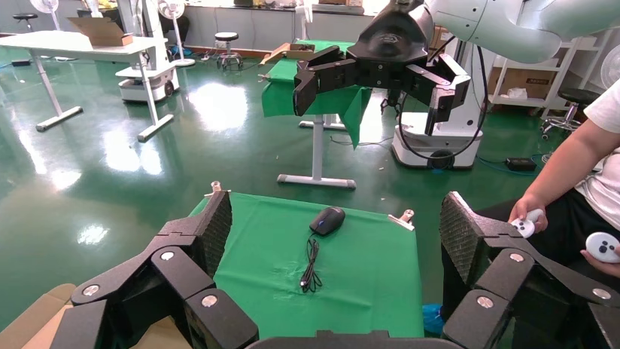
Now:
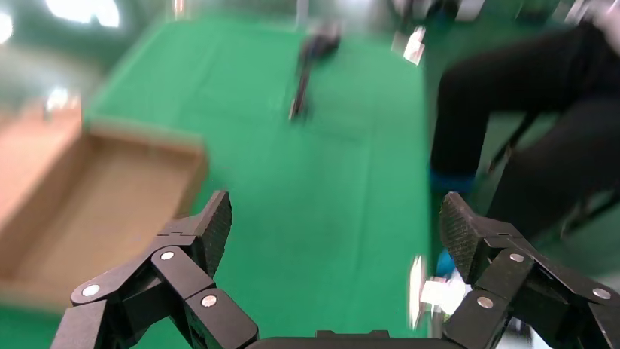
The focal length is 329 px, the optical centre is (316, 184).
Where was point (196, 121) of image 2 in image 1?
hidden
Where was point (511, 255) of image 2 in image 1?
on the gripper
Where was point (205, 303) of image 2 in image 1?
on the gripper
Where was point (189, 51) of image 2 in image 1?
hidden
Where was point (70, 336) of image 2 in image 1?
on the gripper
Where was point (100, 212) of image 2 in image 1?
out of view
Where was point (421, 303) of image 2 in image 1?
out of view
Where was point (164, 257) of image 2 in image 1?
on the gripper
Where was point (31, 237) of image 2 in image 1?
out of view
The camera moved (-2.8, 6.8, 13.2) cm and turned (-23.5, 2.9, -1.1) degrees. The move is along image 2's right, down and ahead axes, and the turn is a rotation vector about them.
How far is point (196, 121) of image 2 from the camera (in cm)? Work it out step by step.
In image 1: hidden, so can't triangulate
Estimated depth ≈ 54.7 cm
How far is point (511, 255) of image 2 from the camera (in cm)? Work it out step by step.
In image 1: it moves with the camera, so can't triangulate
Estimated depth ≈ 10.4 cm
